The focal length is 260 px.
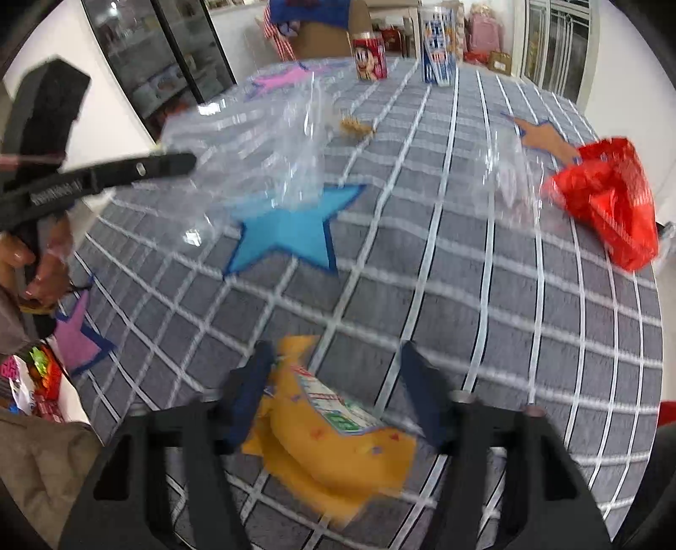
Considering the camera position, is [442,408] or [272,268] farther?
[272,268]

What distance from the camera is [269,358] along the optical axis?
10.1 cm

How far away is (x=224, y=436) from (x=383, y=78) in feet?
1.547

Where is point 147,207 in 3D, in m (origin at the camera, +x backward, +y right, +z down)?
(-0.259, -0.237, -0.091)

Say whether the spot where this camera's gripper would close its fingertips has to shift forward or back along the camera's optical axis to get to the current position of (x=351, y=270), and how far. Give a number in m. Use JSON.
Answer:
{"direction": "forward", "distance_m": 0.032}

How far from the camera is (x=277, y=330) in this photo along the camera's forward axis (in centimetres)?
15.0

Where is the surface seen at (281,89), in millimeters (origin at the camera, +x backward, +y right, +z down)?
(-373, -96, -341)

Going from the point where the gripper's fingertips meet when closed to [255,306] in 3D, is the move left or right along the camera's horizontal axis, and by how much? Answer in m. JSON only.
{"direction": "left", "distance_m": 0.051}

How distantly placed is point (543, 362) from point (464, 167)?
168 mm

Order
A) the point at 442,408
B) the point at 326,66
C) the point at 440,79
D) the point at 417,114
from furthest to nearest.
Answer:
the point at 326,66 > the point at 440,79 > the point at 417,114 > the point at 442,408

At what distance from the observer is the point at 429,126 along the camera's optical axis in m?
0.231

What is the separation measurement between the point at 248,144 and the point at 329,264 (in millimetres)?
214

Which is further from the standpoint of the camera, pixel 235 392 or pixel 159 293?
pixel 159 293

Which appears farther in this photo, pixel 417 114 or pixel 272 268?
pixel 417 114

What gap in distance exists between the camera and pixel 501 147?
20.2 cm

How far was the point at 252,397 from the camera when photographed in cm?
8.0

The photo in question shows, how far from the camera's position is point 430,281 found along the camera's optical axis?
14.7cm

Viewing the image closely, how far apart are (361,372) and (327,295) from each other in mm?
50

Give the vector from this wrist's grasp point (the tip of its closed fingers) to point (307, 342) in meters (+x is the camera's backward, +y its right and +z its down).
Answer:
(-0.014, -0.016, -0.001)

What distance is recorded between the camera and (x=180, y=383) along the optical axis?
141 millimetres

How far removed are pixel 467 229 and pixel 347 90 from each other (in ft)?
0.981

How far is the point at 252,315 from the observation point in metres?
0.157

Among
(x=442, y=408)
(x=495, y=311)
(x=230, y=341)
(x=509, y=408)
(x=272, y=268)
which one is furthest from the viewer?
(x=272, y=268)

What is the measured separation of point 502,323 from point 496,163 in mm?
156

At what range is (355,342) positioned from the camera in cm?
13.8

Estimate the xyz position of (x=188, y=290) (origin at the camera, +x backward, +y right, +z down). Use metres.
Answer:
(-0.178, -0.112, 0.009)

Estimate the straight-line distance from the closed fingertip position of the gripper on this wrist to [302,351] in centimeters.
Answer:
2.1
